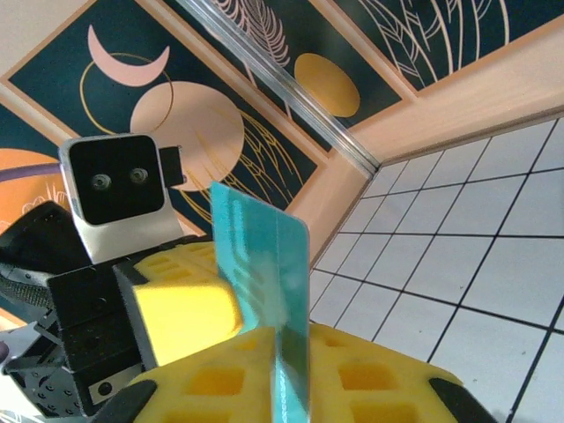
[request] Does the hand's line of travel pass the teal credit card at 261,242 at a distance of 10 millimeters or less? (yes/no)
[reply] No
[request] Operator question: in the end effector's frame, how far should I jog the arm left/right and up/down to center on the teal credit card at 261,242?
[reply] Left: 8 millimeters and up: 23 millimeters
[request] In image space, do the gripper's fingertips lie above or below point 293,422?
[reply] Above
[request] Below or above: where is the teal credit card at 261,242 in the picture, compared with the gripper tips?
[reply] Above
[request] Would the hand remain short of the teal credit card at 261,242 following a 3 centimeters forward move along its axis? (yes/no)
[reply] No
